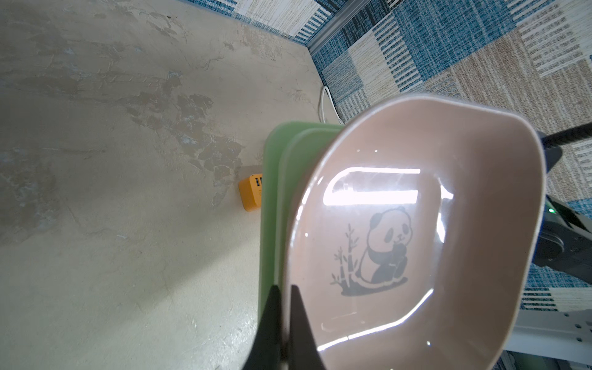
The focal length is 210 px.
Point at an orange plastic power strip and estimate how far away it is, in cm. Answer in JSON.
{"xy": [249, 185], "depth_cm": 31.6}
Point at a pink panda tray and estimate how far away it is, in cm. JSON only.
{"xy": [414, 228], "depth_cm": 13.3}
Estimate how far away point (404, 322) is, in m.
0.143
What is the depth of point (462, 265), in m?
0.139
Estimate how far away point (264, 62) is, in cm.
48.9
